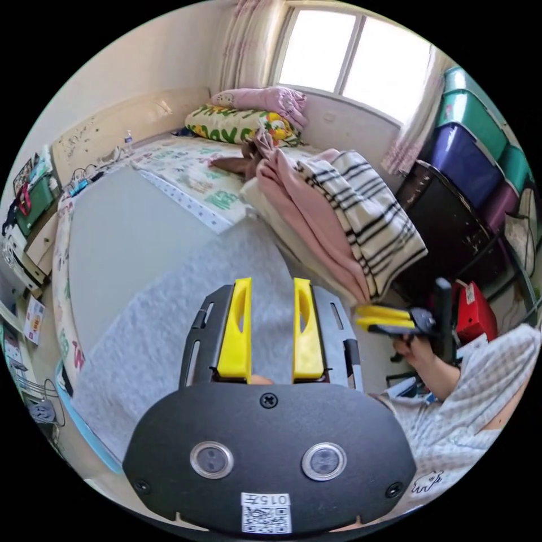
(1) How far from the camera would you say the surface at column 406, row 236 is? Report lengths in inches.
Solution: 11.7 inches
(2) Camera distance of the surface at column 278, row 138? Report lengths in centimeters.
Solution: 92.4 centimeters
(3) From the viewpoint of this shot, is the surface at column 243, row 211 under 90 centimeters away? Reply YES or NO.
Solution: YES
